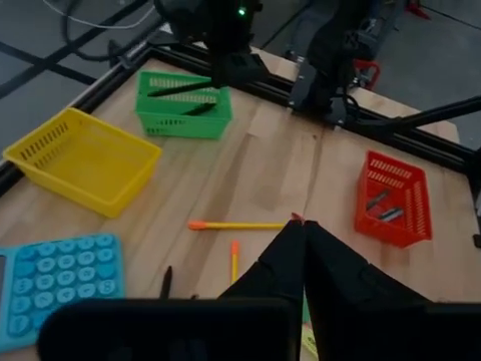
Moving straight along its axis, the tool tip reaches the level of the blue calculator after 185 mm.
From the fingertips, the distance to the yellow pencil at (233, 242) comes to 357 mm.
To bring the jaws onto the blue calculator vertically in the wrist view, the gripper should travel 157 mm down.
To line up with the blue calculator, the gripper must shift left.
